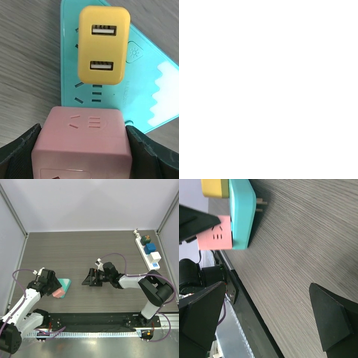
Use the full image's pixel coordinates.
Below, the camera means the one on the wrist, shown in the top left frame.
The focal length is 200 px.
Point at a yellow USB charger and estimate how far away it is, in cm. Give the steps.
Position in the image: (103, 45)
Opposite edges: (101, 84), (105, 6)
Apparent size = sqrt((105 - 101)^2 + (84 - 6)^2) = 78 px
True size: about 5.0 cm
Distance from the camera = focal length * true size / apparent size = 200 * 5.0 / 78 = 12.8 cm
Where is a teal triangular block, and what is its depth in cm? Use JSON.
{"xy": [165, 93], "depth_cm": 16.0}
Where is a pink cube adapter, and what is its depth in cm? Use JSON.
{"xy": [81, 159], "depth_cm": 11.6}
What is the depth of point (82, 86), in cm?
15.8
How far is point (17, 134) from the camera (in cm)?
19.4
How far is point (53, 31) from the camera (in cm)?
16.6
